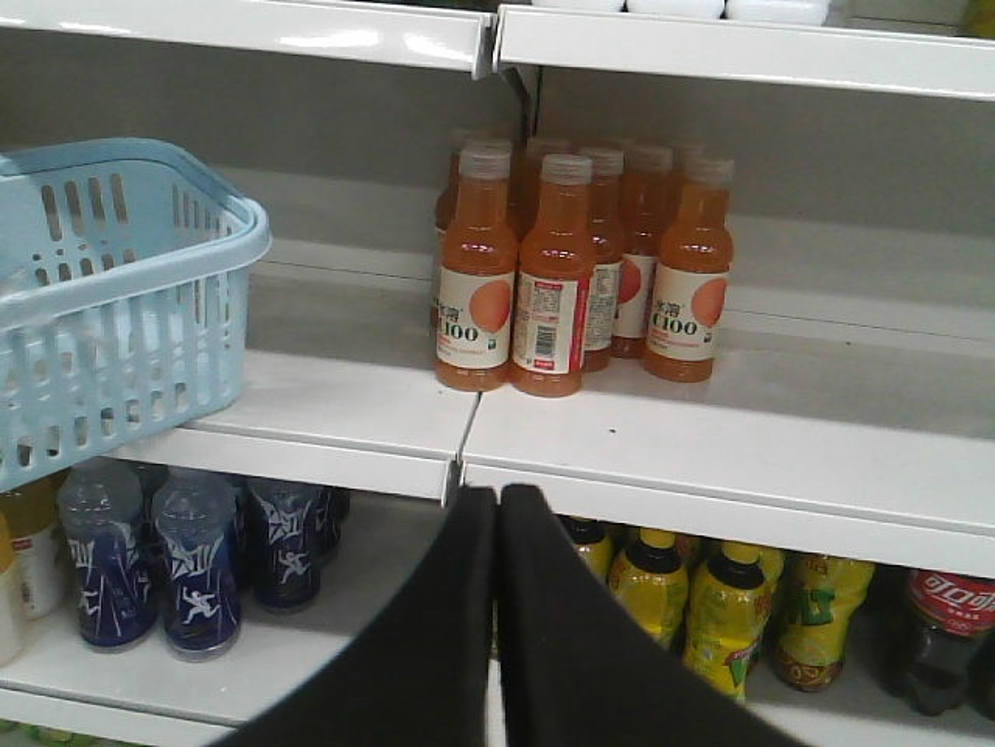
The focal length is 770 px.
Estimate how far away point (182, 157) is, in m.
0.621
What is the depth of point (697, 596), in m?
0.663
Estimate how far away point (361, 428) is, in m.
0.585
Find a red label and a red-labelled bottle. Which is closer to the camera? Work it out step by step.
Red label: at (955, 599), depth ≈ 69.1 cm
Red-labelled bottle: at (557, 249), depth ≈ 61.2 cm
Depths: 61.2 < 69.1
Closer to the camera: red-labelled bottle
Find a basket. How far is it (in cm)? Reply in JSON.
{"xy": [129, 245], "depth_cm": 68.0}
